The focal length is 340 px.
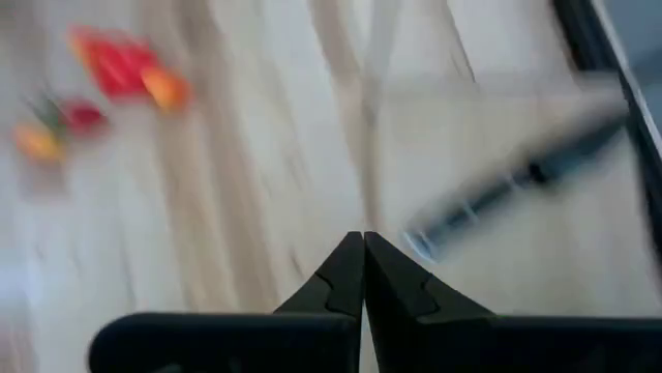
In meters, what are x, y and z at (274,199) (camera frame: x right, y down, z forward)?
(-0.051, 0.011, 0.304)

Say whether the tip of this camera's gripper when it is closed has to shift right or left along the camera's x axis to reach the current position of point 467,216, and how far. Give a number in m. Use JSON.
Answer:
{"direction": "right", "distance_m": 0.086}

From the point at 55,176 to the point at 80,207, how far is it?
0.131 ft

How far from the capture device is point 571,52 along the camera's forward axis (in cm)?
31.3

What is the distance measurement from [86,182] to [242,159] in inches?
5.88

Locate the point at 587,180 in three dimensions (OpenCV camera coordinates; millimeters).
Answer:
(190, -5, 248)

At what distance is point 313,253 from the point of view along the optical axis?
0.30m

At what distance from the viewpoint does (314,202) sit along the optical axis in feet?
0.99

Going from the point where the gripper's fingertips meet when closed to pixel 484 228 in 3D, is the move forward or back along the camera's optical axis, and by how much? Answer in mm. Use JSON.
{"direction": "forward", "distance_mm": 137}

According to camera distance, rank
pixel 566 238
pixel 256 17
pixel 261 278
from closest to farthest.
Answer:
pixel 566 238, pixel 261 278, pixel 256 17

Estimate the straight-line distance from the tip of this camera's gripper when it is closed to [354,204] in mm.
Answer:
192

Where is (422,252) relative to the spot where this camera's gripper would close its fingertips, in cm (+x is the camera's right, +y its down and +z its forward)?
(5.4, 2.8, 12.9)

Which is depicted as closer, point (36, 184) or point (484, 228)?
point (484, 228)

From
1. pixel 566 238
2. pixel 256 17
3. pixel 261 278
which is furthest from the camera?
pixel 256 17

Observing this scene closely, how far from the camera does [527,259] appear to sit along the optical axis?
24.4 cm

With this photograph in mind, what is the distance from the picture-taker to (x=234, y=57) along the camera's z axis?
0.33 metres

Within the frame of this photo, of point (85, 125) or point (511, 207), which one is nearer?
point (511, 207)

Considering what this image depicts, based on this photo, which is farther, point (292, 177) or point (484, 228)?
point (292, 177)

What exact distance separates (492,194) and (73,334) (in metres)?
0.37

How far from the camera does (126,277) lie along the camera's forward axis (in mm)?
299

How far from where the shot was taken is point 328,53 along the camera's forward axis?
0.32 meters

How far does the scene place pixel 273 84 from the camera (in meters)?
0.32

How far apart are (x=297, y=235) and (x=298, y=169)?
6.0cm

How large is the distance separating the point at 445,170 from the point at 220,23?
0.845 ft

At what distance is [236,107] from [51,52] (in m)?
0.20

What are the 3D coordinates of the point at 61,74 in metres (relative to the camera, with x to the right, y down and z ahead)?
(-0.266, -0.111, 0.328)

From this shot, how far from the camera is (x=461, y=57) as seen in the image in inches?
12.48
